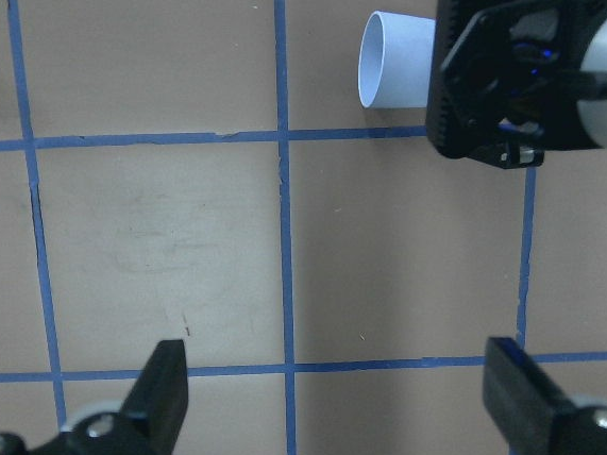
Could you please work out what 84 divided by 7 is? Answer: 84 divided by 7 is 12.
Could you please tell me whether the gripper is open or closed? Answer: The gripper is open, with its two jaws spread wide apart.
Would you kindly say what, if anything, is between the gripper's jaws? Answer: There is nothing between the gripper's jaws.
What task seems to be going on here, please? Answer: Possibly reaching for a white object
The spot at pixel 273,22 closer than the spot at pixel 292,434? Reply YES or NO. Answer: YES
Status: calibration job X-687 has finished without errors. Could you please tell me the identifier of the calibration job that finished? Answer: The calibration job that finished is X-687.
What's the range from the camera to the cup at pixel 398,72? A rough figure will do. Answer: Close to 38 centimeters.
